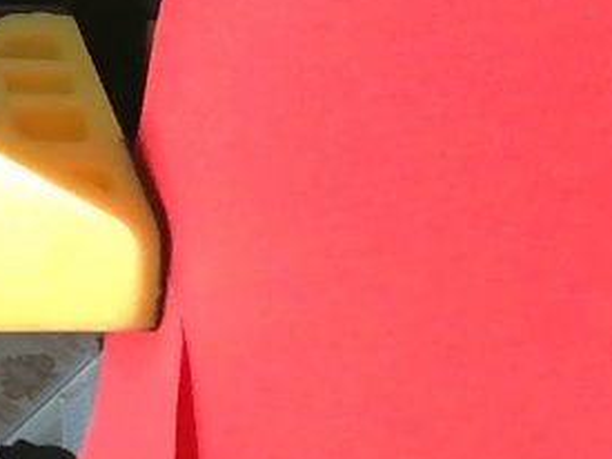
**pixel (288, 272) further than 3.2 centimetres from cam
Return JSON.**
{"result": true}

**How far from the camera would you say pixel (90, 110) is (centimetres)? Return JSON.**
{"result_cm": 12.6}

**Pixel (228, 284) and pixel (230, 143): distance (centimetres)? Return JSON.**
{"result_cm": 1.6}

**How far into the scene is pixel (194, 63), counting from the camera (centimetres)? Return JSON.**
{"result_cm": 10.9}

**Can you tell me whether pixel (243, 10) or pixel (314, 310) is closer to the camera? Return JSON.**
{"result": "pixel (314, 310)"}

